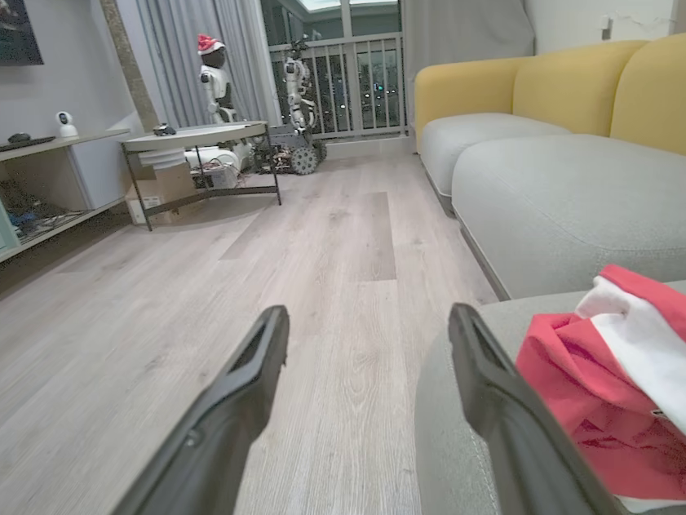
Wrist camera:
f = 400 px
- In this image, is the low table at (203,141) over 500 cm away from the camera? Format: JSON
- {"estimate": false}
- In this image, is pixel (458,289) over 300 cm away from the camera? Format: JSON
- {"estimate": false}
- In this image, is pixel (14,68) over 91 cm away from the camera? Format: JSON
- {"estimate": true}
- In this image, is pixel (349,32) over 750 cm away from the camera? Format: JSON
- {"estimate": false}
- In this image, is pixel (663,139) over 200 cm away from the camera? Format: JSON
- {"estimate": false}
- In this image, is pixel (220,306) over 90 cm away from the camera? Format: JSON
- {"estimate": true}
